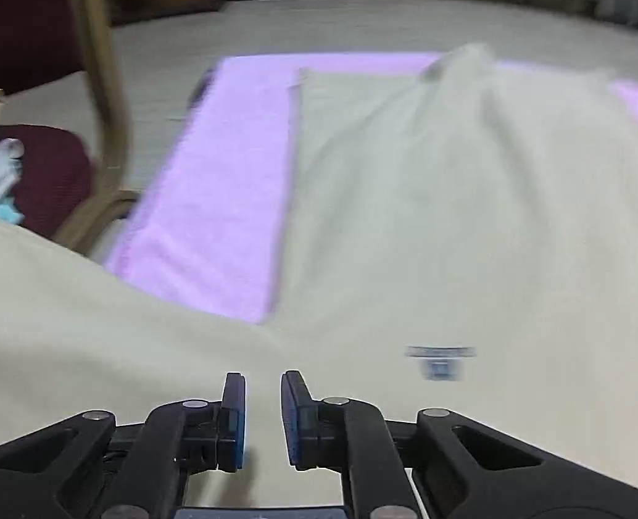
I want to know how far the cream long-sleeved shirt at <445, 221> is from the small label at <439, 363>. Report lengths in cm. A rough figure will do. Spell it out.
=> Twelve centimetres.
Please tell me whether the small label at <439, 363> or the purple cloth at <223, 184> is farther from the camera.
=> The purple cloth.
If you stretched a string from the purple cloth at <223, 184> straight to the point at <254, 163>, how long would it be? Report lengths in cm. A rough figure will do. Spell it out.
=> Four centimetres.
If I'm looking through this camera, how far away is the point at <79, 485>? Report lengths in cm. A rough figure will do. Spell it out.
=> Seven centimetres.
